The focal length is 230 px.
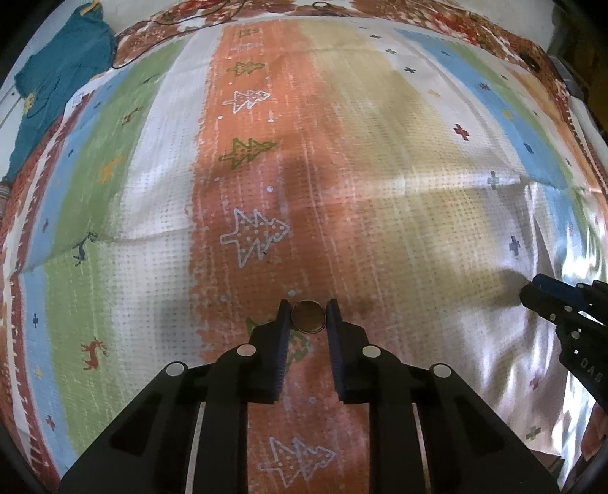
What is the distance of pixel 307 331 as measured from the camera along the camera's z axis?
0.391 feet

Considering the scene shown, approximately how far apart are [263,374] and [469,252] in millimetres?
145

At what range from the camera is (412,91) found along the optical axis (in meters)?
0.18

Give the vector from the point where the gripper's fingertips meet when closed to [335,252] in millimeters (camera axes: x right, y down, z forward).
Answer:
(16, -34, 2)

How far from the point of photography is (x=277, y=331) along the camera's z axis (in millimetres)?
87

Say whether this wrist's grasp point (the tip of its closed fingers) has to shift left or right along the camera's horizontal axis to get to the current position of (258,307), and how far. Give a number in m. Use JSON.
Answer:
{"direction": "left", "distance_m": 0.027}

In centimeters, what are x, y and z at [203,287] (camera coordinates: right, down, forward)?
(-6.0, 2.1, 12.4)

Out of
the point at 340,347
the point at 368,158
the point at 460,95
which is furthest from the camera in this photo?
the point at 460,95

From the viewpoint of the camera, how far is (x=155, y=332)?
11.2cm

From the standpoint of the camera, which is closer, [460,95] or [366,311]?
[366,311]

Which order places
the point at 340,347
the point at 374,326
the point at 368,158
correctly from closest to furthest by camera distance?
the point at 340,347 → the point at 374,326 → the point at 368,158

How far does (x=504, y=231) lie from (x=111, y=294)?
0.955ft

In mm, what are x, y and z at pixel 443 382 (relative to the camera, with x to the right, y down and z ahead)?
(41, 40, 54)

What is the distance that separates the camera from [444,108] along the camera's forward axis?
0.17 m

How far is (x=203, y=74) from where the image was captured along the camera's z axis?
7.46 inches

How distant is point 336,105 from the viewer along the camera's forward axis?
6.69 inches

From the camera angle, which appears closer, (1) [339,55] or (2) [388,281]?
(2) [388,281]

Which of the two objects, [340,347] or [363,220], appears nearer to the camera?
[340,347]

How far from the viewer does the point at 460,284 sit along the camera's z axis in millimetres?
125

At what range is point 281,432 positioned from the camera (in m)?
0.10

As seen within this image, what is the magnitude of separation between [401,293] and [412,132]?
130 millimetres

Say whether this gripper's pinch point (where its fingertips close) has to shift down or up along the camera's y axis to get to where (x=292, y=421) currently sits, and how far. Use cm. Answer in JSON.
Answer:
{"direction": "down", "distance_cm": 5.7}

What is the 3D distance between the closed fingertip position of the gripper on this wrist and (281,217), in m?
0.06

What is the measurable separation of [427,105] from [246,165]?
180mm

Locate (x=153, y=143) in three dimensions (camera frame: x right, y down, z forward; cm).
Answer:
(-13.6, -9.4, 15.6)

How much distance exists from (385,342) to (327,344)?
1.27 inches
